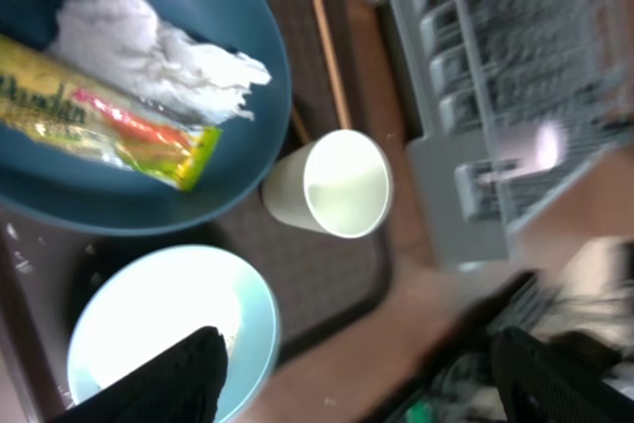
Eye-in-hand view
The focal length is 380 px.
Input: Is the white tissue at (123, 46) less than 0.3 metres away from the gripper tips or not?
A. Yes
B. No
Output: A
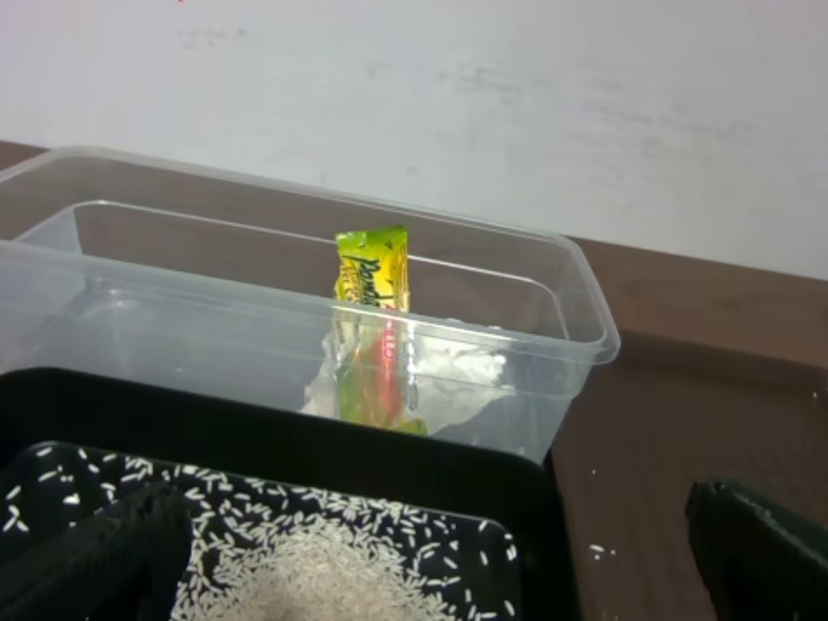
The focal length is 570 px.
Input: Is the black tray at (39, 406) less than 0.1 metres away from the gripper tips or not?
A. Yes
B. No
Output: B
